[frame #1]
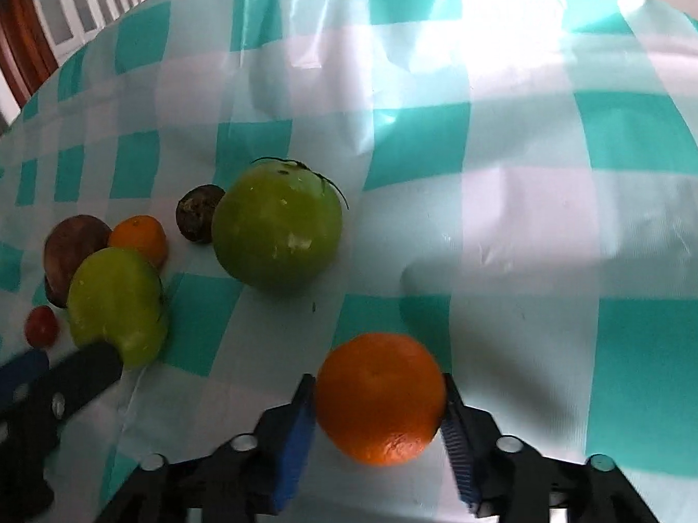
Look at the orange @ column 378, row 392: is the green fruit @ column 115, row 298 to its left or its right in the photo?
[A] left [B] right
[A]
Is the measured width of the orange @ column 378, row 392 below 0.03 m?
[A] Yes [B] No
[B]
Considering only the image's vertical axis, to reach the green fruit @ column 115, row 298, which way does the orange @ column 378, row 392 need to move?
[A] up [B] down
[A]
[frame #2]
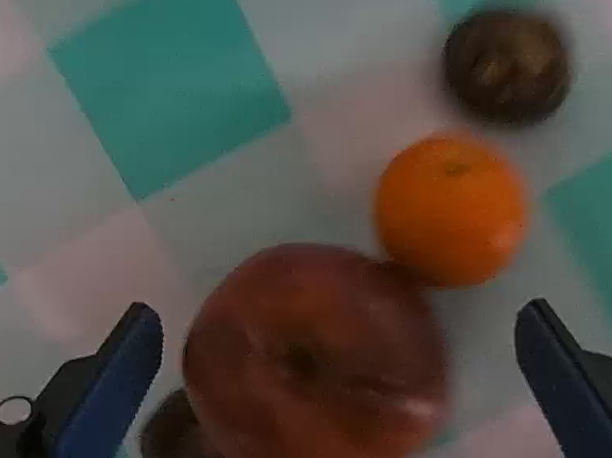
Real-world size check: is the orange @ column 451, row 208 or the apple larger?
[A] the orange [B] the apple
[B]
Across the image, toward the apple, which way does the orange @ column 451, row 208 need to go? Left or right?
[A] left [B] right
[A]
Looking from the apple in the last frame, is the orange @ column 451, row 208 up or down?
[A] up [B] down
[A]
